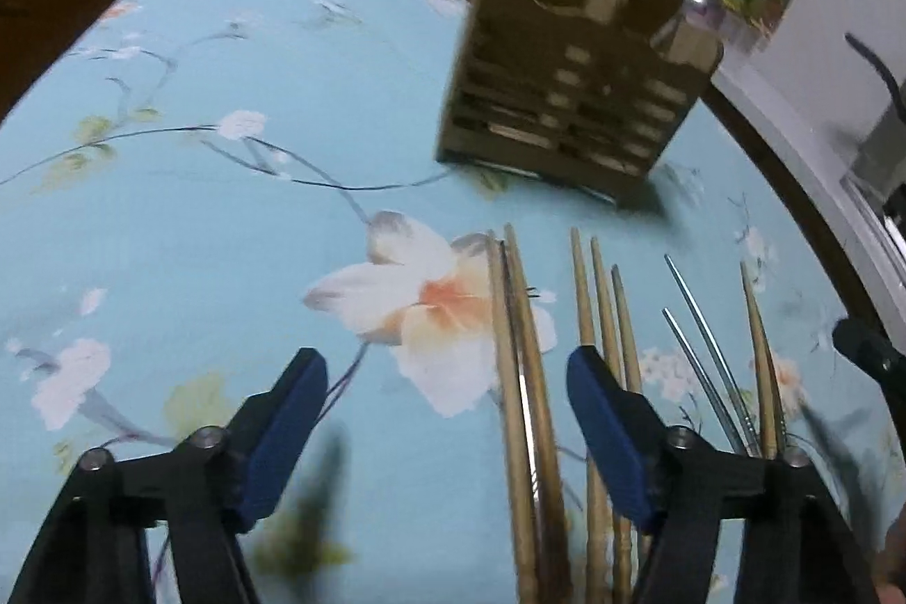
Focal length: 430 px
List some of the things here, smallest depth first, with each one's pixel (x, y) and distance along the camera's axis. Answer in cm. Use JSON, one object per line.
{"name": "wooden chopstick", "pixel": [772, 436], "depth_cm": 18.3}
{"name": "metal chopstick", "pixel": [749, 431], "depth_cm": 18.7}

